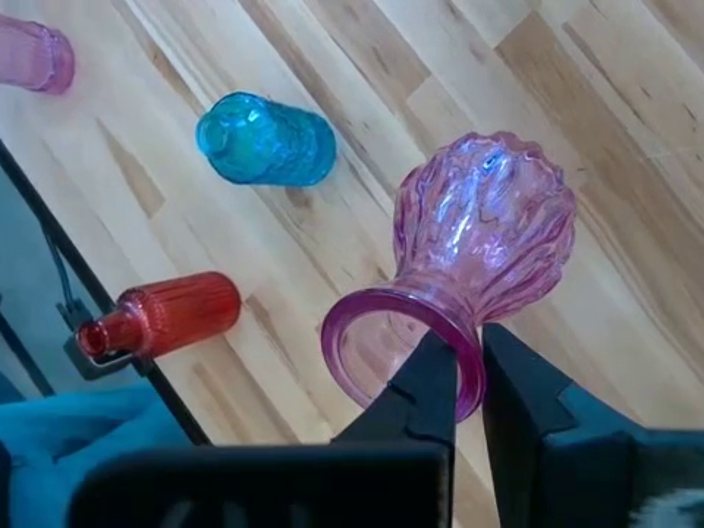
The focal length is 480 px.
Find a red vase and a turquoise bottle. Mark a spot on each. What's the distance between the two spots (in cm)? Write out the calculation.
Red vase: at (172, 313), depth ~ 37.7 cm
Turquoise bottle: at (267, 144), depth ~ 32.0 cm
Gap across the image ~ 15.3 cm
Depth gap = 37.7 - 32.0 = 5.7 cm
Distance = sqrt(gap across the image**2 + depth gap**2) = sqrt(15.3**2 + 5.7**2) = 16.3 cm
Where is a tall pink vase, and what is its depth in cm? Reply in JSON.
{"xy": [6, 50], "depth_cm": 42.4}
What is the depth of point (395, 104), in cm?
37.5
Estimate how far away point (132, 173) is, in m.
0.469
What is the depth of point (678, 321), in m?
0.334
